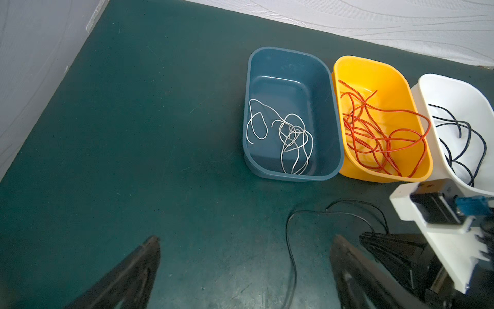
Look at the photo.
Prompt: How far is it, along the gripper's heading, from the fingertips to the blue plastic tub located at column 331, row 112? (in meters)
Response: 0.242

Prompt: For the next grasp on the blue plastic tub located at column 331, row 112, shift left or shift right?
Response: right

